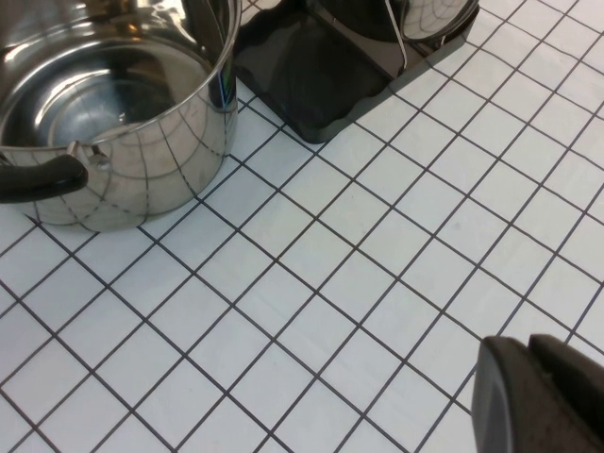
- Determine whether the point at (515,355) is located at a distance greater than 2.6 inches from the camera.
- Yes.
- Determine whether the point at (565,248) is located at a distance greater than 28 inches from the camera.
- No.
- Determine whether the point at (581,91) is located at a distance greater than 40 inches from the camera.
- No.
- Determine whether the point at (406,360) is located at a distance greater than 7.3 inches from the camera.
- Yes.
